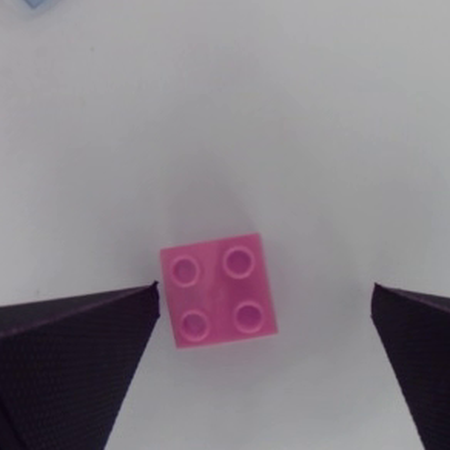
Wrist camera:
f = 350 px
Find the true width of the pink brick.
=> About 0.031 m, judging by the image.
